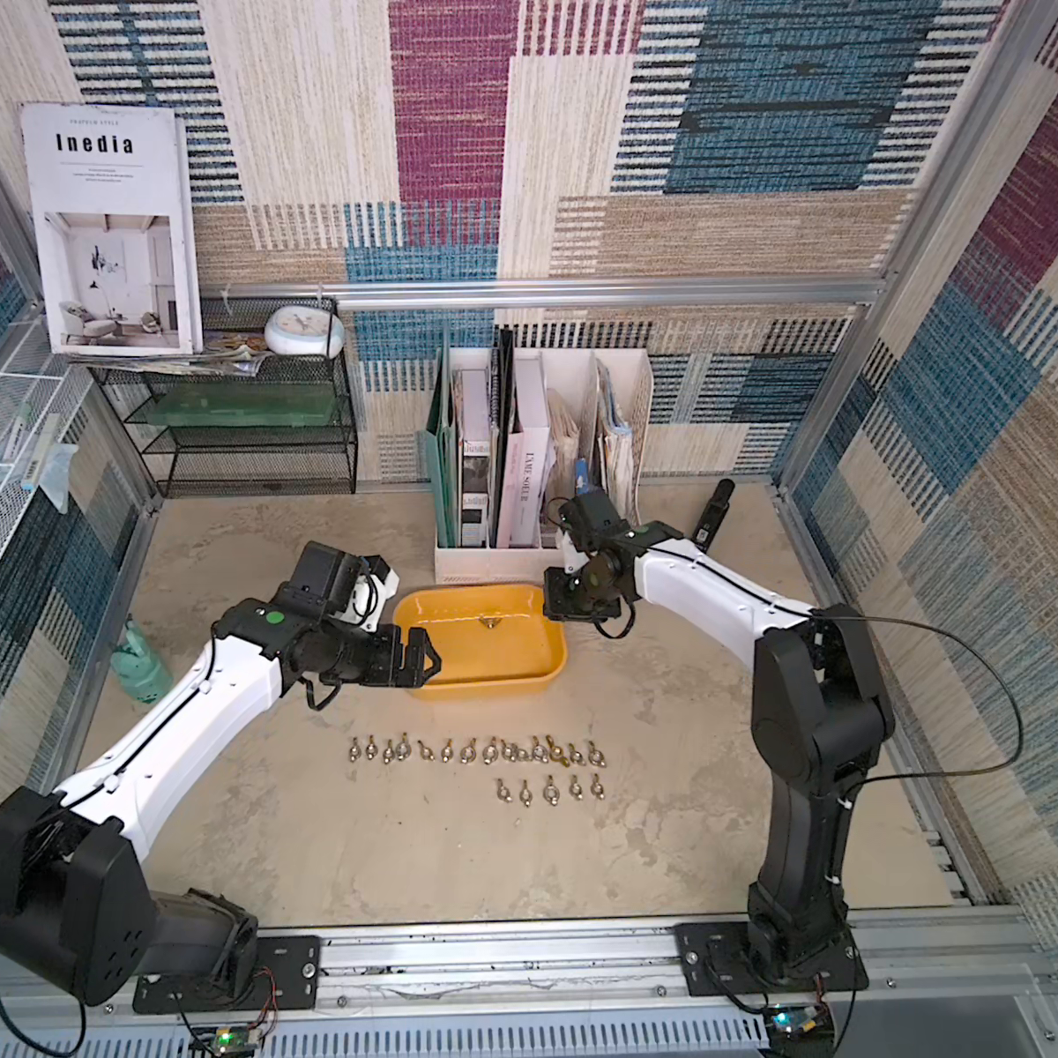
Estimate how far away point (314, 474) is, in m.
1.252
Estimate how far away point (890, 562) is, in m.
0.999
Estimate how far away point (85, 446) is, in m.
1.086
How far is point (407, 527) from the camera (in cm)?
116.8
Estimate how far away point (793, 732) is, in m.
0.522
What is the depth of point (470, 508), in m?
1.034
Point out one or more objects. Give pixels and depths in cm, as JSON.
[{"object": "green folder", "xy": [442, 435], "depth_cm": 86.4}, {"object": "black wire mesh shelf", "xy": [286, 425], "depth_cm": 94.7}]
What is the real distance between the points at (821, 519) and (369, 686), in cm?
89.9
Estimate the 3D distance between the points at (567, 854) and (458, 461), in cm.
53.5
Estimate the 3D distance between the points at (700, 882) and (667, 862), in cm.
4.1
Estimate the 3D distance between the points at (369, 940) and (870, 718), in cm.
58.9
